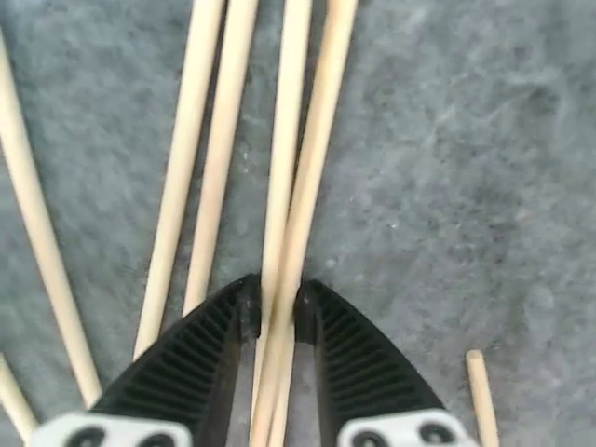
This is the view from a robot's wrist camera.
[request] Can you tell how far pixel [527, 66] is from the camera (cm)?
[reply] Roughly 9.7 centimetres.
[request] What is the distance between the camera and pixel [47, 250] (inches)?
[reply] It's 4.4 inches away.
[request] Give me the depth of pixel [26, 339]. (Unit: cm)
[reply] 12.7 centimetres.
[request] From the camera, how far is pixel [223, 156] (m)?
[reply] 0.102 metres, roughly.
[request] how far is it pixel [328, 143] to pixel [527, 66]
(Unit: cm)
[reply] Estimated: 4.9 centimetres.
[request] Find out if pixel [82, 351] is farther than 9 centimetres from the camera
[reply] yes
